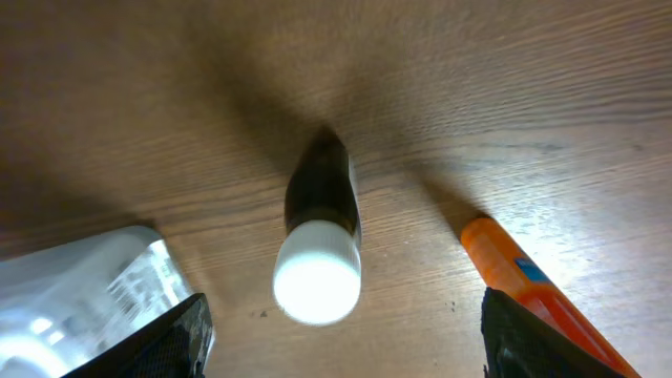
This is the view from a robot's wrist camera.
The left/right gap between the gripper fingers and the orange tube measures 9.0 cm to the right.
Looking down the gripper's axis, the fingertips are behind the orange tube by 6.5 cm.
